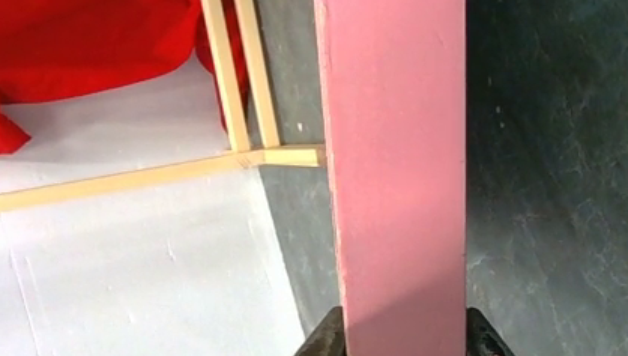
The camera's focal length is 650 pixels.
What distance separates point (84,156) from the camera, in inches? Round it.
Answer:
26
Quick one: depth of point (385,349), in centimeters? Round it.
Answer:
11
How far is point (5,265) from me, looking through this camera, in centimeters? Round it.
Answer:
63
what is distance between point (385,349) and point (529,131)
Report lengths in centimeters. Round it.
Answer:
20
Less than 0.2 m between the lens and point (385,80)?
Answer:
Yes
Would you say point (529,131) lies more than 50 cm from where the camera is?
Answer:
No
